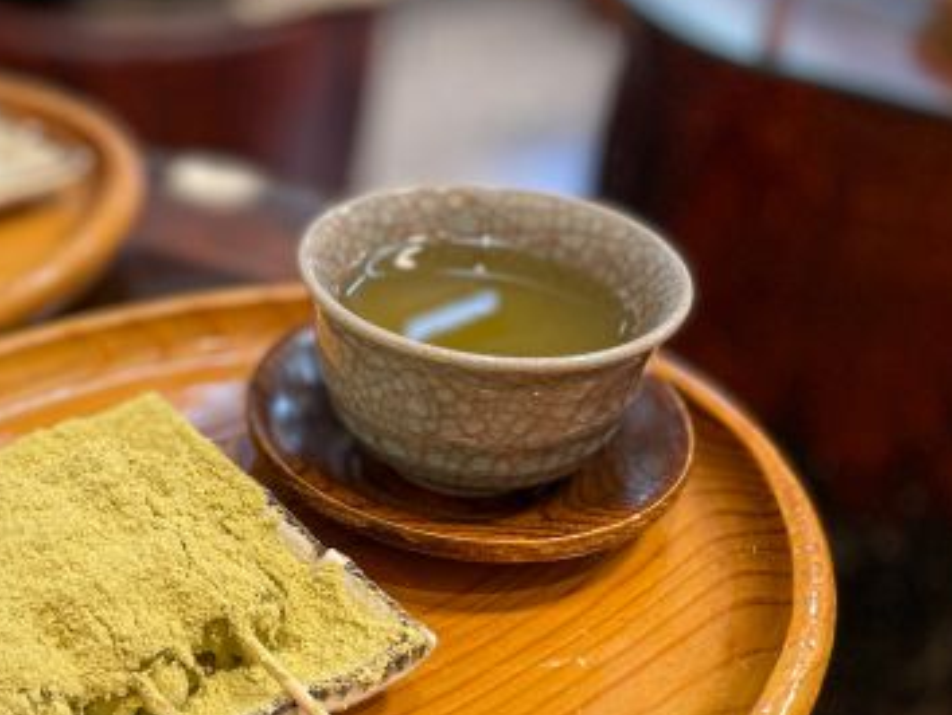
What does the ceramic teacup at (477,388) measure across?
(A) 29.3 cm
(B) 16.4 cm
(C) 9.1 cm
C
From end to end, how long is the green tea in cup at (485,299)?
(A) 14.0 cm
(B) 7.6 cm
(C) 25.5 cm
B
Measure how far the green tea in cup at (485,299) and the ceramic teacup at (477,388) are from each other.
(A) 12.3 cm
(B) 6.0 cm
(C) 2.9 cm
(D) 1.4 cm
B
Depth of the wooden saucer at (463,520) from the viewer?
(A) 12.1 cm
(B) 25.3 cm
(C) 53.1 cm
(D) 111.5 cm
C
